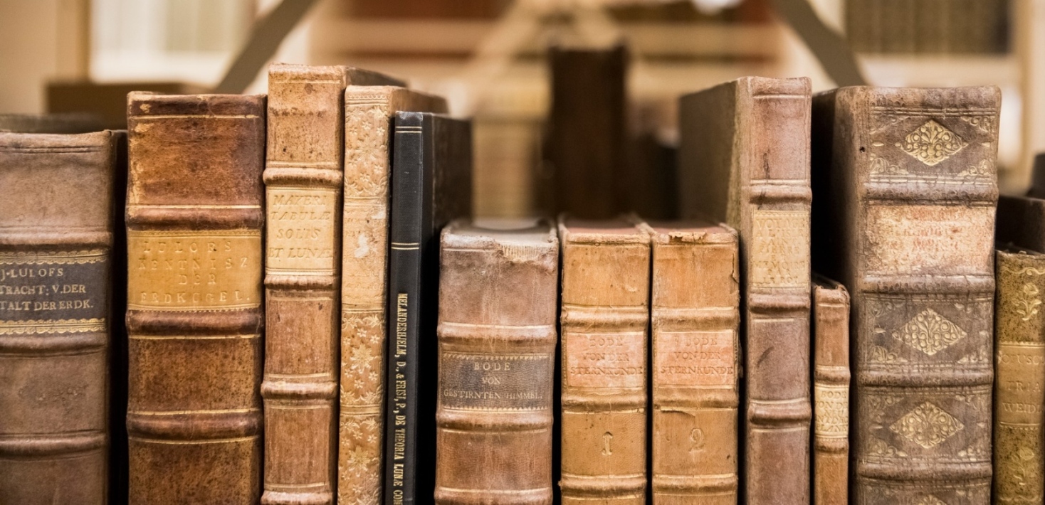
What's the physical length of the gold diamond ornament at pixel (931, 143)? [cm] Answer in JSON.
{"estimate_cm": 2.7}

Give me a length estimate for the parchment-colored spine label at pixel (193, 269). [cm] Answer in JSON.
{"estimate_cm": 5.1}

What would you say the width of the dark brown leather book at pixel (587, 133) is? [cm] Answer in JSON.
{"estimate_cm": 4.8}

